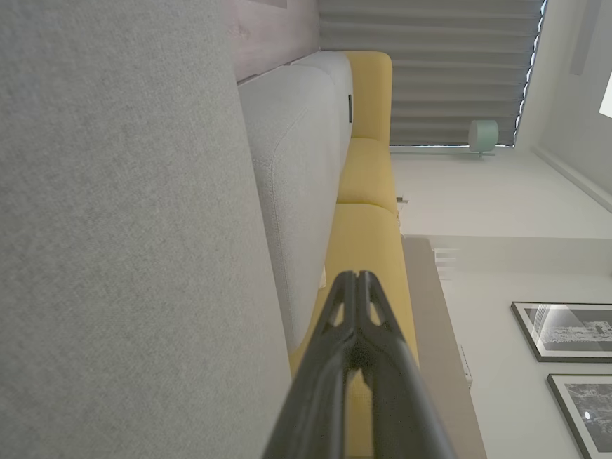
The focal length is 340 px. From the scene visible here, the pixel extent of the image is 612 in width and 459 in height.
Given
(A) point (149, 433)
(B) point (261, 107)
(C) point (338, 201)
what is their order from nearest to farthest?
(A) point (149, 433) → (B) point (261, 107) → (C) point (338, 201)

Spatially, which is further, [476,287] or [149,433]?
[476,287]

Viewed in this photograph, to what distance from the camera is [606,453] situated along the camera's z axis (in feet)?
3.472

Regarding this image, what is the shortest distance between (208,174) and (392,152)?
3.527 metres

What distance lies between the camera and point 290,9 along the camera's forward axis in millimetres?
2180

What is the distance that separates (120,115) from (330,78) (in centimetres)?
148.9

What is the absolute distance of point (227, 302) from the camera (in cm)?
30.0

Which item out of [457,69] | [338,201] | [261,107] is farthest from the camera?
[457,69]

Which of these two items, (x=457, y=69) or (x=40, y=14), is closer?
(x=40, y=14)

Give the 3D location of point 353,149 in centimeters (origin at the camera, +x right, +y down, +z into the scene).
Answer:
(35.3, -59.4, 254.9)

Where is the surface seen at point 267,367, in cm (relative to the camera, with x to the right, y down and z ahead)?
(-4.7, 16.7, 41.5)

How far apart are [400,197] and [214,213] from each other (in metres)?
2.435

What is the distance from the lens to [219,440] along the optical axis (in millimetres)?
282

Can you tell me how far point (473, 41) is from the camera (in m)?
3.199

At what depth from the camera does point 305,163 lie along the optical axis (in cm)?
80.6

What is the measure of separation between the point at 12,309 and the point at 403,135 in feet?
12.967

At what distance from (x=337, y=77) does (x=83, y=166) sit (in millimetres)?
1737

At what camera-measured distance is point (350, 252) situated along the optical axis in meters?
1.384

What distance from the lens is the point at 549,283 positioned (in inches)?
77.89

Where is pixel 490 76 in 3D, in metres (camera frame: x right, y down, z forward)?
(1.870, -1.563, 3.322)

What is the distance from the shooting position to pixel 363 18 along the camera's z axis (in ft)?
10.815

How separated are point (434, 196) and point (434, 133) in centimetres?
142.5

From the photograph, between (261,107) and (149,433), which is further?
(261,107)
